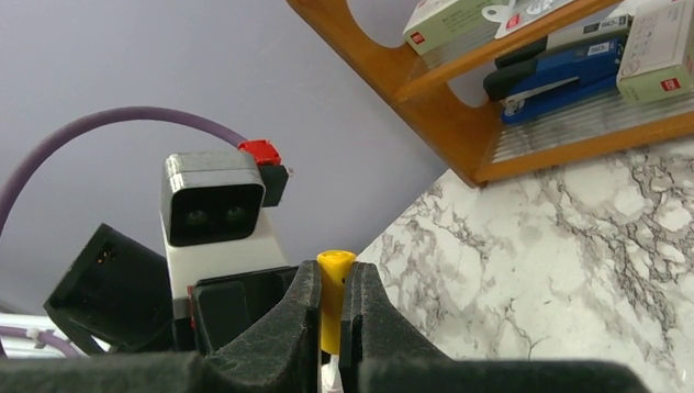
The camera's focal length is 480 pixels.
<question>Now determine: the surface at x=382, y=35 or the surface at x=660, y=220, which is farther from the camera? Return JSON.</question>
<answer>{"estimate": "surface at x=382, y=35"}</answer>
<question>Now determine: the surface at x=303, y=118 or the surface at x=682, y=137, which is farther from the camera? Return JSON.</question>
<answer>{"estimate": "surface at x=303, y=118"}</answer>
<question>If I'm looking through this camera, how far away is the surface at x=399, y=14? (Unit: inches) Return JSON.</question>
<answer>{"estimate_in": 23.0}</answer>
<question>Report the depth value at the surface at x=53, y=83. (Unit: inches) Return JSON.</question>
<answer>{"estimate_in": 21.9}</answer>
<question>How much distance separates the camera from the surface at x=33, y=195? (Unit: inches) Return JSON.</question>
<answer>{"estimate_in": 23.7}</answer>
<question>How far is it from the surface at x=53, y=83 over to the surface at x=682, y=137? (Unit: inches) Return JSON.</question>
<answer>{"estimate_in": 25.5}</answer>
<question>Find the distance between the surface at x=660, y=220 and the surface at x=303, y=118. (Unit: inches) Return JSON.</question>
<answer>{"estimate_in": 16.3}</answer>
